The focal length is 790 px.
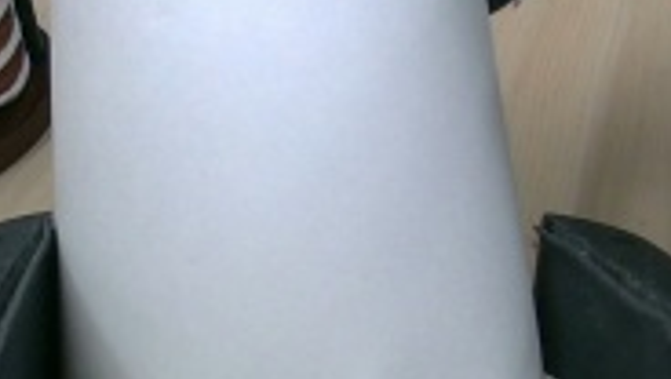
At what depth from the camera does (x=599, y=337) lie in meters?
0.086

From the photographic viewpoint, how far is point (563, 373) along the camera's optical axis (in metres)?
0.093

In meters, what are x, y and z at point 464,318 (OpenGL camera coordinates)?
(0.012, -0.013, -0.079)

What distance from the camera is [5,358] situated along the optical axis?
7.0cm

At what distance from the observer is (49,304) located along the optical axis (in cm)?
8.4

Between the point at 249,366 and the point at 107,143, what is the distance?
2.7 centimetres

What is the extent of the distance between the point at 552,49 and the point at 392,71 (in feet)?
0.715

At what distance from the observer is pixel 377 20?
0.259ft

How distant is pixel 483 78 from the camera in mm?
87

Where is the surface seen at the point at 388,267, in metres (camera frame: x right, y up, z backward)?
(0.005, -0.008, -0.076)

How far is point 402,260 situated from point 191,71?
0.027 meters

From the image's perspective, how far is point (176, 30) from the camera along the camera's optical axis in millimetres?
77

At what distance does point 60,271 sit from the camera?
86 millimetres

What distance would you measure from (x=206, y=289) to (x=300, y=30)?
0.087ft

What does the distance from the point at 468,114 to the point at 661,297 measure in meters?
0.025

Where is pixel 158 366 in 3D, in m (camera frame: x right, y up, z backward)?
(-0.017, -0.017, -0.075)

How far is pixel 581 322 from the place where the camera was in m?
0.089
